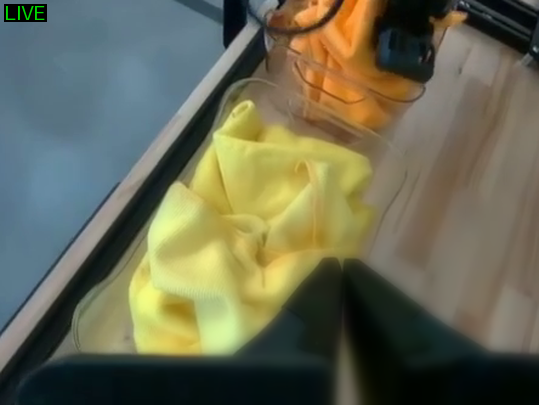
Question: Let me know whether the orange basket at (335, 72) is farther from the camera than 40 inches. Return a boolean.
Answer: false

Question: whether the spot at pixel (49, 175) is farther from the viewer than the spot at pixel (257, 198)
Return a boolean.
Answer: true

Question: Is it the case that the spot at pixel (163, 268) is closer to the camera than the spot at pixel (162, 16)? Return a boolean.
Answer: true

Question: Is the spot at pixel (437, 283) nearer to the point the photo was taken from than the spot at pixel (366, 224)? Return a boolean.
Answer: false

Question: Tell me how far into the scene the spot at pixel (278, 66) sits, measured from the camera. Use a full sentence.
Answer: Measured from the camera, the spot at pixel (278, 66) is 19.0 inches away.

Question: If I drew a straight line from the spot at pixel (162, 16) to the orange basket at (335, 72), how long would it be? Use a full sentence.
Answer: The straight-line distance between the spot at pixel (162, 16) and the orange basket at (335, 72) is 55.4 inches.

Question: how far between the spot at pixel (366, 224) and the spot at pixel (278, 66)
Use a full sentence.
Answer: Taking depth into account, the spot at pixel (366, 224) and the spot at pixel (278, 66) are 9.6 inches apart.

